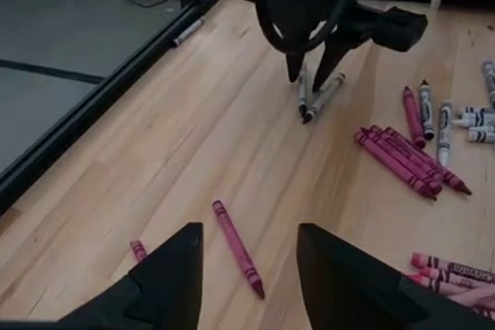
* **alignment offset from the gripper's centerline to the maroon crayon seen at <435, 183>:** Right 6.3 in / down 2.4 in
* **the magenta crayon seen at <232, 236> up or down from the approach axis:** Down
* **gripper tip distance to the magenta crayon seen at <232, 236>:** 7.8 in
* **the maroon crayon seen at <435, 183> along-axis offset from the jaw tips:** 7.9 in
